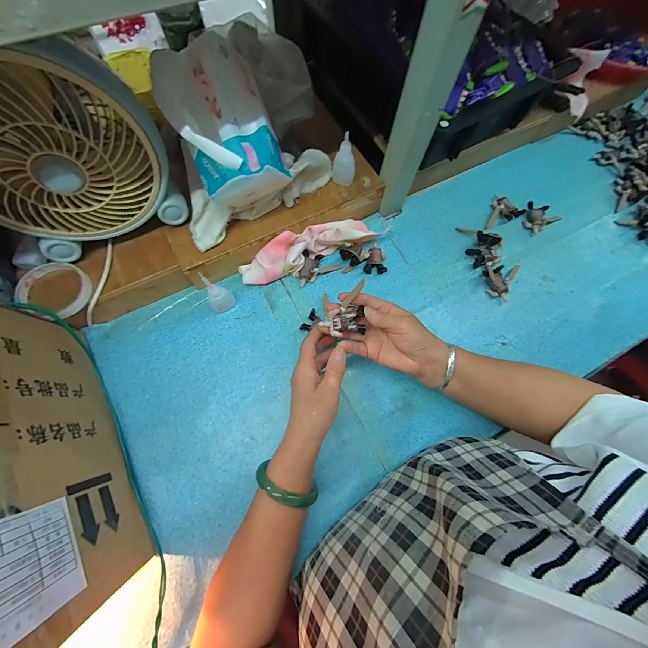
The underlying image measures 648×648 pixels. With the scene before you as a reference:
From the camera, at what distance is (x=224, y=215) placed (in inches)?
16.07

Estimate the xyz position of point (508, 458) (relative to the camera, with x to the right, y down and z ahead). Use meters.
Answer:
(0.169, 0.123, 0.254)

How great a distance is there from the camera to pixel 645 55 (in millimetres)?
616

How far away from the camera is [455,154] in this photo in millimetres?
467

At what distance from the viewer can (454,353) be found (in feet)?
1.145

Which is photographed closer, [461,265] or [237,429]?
[237,429]

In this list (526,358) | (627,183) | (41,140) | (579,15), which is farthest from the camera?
(579,15)

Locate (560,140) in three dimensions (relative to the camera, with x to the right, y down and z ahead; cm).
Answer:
(51.8, -40.1, 60.9)

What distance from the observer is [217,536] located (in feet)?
1.164

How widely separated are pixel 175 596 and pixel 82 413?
24.5 centimetres

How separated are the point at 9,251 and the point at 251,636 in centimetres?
54.8

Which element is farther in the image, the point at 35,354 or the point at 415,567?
the point at 35,354

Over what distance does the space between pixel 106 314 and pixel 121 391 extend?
0.119 meters

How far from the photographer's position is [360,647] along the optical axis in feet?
0.600

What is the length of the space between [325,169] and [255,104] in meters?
0.140

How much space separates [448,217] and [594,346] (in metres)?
0.324

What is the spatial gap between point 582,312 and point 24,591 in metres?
0.741

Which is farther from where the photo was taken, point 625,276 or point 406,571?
point 625,276

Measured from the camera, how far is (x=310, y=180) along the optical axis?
443 mm

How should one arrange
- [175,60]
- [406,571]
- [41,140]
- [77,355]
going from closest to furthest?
[406,571] < [41,140] < [175,60] < [77,355]

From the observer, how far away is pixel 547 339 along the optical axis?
0.458 metres

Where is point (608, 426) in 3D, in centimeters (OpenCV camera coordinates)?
(28.8, 10.3, 28.1)

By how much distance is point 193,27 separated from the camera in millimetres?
408
